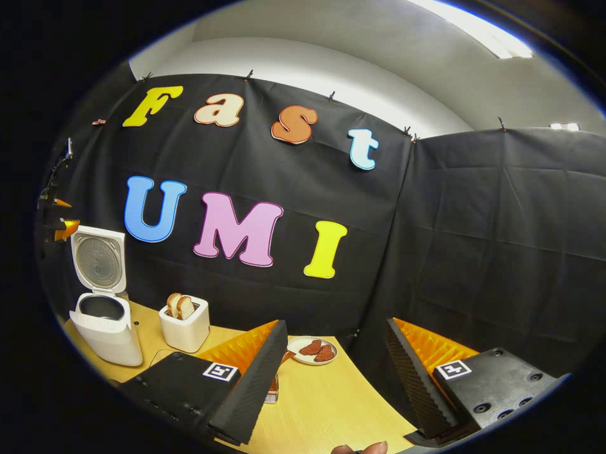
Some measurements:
Q: What margin of depth does the spot at pixel (356, 81) have over the spot at pixel (483, 263)?
(1) 94cm
(2) 64cm
(3) 29cm
(4) 43cm
A: 2
Q: Which of the two, the spot at pixel (297, 378) or the spot at pixel (393, 153), is further from the camera?
(1) the spot at pixel (297, 378)
(2) the spot at pixel (393, 153)
A: 2
Q: Which sits closer to the camera, the spot at pixel (399, 205) or the spot at pixel (263, 118), in this frame?
(1) the spot at pixel (399, 205)
(2) the spot at pixel (263, 118)
A: 2
Q: How far from the camera would you say the spot at pixel (372, 109) is?
(1) 409cm
(2) 106cm
(3) 209cm
A: 2
